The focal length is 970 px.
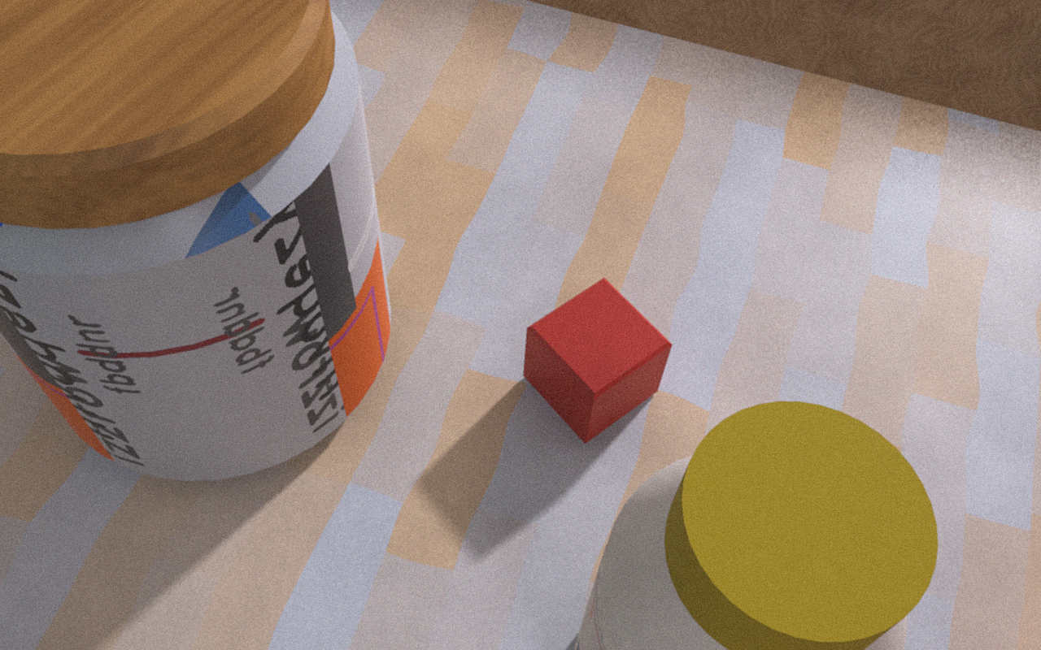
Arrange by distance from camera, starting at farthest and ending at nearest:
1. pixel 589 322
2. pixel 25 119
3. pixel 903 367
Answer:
1. pixel 903 367
2. pixel 589 322
3. pixel 25 119

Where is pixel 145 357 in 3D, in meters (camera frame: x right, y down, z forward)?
(-0.062, 0.005, 0.160)

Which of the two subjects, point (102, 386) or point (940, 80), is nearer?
point (102, 386)

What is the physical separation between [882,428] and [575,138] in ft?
0.364

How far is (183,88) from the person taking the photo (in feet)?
0.441

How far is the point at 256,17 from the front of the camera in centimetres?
14.3

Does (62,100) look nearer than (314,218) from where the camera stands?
Yes

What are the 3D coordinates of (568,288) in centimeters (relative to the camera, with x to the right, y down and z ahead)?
(1.2, -0.9, 23.9)

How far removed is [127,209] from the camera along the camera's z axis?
135 millimetres

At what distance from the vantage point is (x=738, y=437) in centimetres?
11.9

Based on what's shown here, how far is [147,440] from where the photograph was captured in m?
0.186

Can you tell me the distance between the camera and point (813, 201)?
25.8cm

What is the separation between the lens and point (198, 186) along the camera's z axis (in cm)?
13.8

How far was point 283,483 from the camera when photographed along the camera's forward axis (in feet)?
0.683

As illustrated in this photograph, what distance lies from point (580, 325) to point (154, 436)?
0.088 m

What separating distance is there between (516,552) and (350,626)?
0.120 feet

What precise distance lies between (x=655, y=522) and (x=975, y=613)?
0.107m
